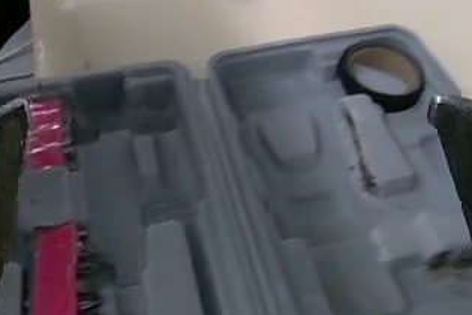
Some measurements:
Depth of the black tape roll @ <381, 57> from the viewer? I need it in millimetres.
308 mm or so.

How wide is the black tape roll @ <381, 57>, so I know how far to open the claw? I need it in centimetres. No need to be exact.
About 4 cm.

